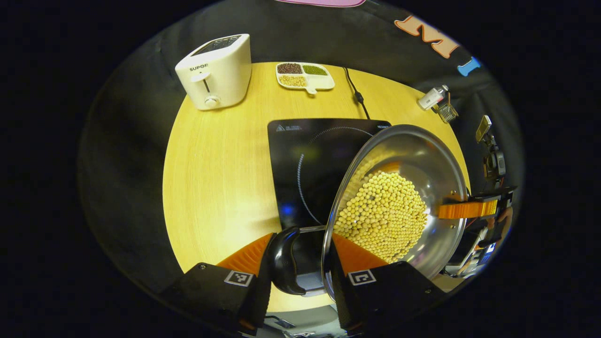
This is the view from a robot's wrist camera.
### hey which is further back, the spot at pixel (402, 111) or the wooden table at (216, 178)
The more distant is the spot at pixel (402, 111).

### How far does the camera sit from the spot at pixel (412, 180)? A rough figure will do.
Roughly 194 mm from the viewpoint.

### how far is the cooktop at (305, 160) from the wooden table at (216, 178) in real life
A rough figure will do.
I'd say 161 mm.

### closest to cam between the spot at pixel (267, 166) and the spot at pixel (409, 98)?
Going with the spot at pixel (267, 166).

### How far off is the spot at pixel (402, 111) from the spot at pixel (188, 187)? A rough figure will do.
roughly 636 mm

